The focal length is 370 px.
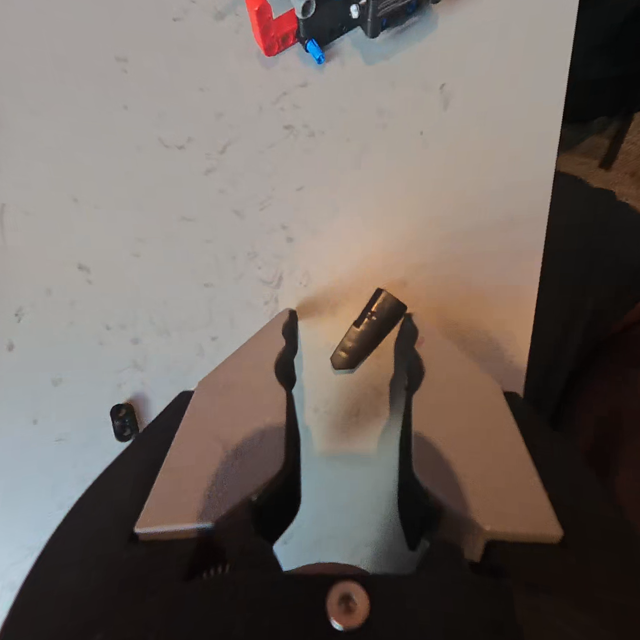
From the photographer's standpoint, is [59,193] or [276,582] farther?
[59,193]

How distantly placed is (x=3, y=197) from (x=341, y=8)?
16.6cm

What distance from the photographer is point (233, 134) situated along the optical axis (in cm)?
17.4

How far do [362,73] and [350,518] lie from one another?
194 millimetres

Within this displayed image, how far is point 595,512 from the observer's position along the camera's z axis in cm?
5.8

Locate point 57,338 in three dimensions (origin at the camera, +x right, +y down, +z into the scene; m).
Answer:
(-0.107, 0.009, 0.162)

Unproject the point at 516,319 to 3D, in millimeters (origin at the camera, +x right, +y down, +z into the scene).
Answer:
(85, 0, 150)

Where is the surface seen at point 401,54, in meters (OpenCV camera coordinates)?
(0.039, -0.120, 0.176)

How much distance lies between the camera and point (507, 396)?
86 mm

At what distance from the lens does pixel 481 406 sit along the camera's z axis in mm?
84

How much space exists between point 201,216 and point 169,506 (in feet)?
0.43

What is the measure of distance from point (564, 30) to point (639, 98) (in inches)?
33.89

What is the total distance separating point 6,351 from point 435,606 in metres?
0.19

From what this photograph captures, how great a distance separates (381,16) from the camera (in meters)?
0.16

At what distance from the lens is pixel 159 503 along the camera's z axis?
2.64 inches

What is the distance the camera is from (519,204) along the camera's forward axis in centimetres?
15.9

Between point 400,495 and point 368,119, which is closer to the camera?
point 400,495

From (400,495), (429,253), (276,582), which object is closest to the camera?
(276,582)

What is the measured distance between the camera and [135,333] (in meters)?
0.16

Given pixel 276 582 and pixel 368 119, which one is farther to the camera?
pixel 368 119

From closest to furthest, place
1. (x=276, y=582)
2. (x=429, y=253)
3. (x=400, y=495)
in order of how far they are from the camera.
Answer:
1. (x=276, y=582)
2. (x=400, y=495)
3. (x=429, y=253)

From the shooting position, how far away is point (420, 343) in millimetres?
108

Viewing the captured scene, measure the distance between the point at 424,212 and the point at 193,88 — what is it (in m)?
0.12
